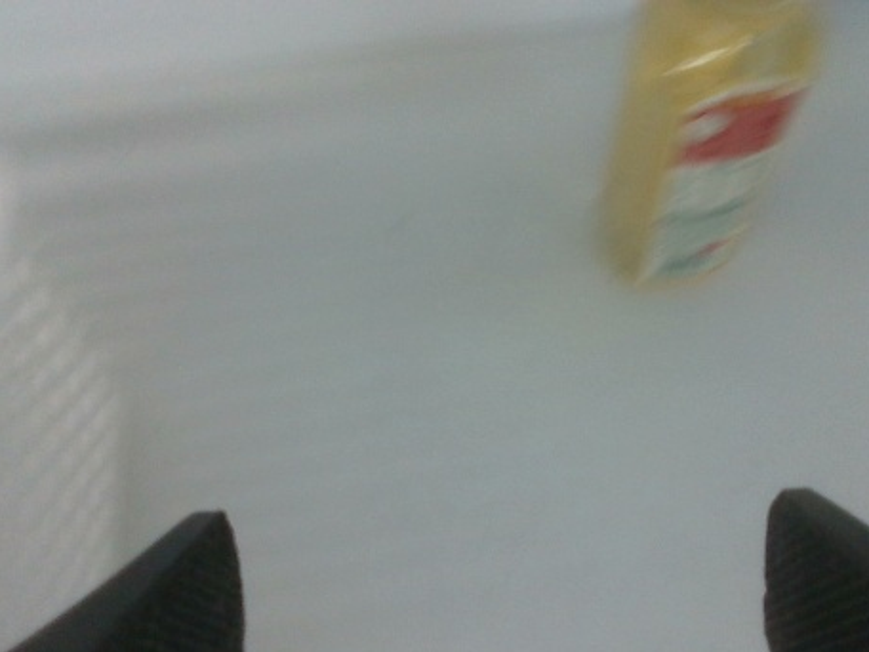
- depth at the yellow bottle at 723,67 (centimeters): 30.3
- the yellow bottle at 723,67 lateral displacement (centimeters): right by 8.0
